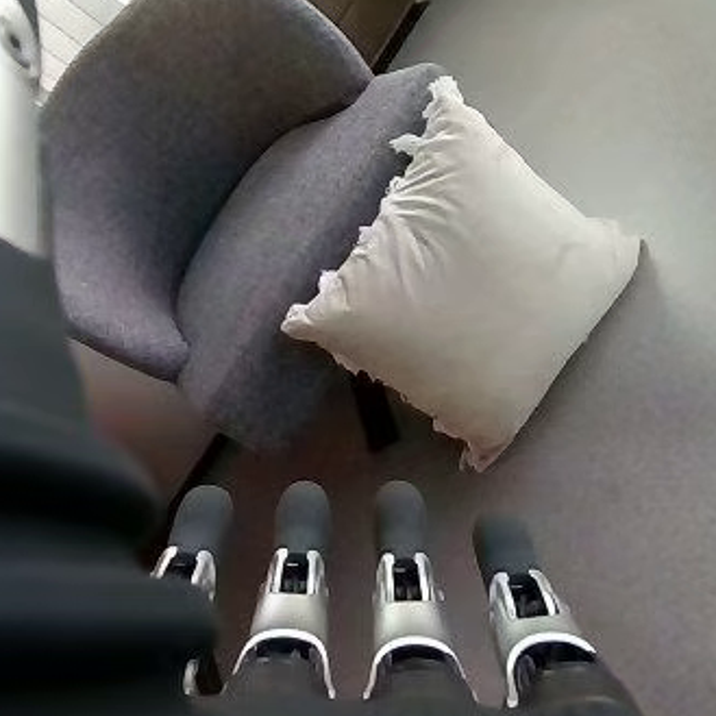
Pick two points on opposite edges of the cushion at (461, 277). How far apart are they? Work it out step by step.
Physical size ≈ 37.1 cm
Endpoints: (384, 383), (536, 175)
Size in the image = √((536 − 384)² + (383 − 175)²) = 258 px
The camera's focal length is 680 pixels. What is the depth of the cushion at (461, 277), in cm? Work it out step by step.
Distance = focal length × physical size / size in the image = 680 × 37.1 / 258 = 97.8 cm
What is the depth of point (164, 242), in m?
1.537
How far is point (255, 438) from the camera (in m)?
1.087
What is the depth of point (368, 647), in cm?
111.1
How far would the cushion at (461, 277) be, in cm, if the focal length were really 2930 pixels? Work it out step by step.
Distance = focal length × physical size / size in the image = 2930 × 37.1 / 258 = 421.3 cm
